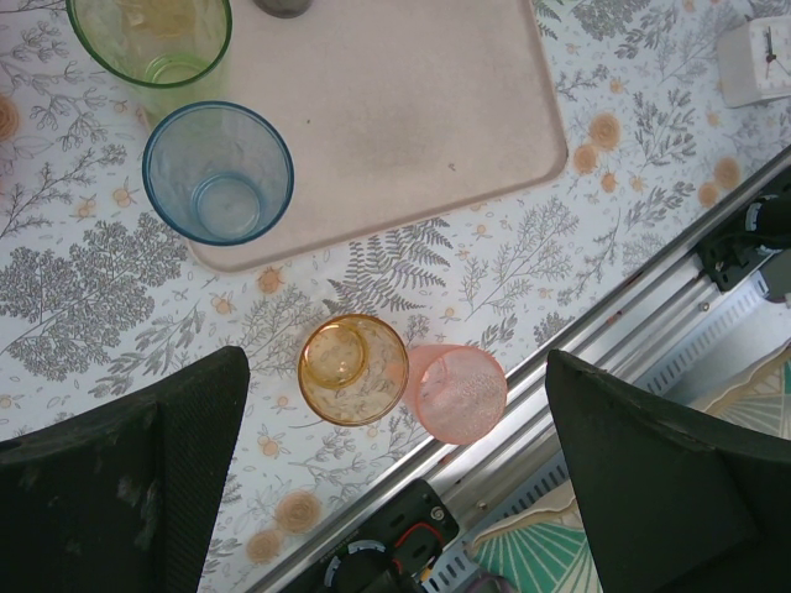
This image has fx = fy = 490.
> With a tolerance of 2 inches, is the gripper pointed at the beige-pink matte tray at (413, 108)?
no
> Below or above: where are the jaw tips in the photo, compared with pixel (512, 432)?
The jaw tips appear above pixel (512, 432) in the photo.
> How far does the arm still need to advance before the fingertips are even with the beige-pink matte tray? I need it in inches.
13.7 inches or so.
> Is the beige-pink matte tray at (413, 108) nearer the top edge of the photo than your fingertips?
Yes.
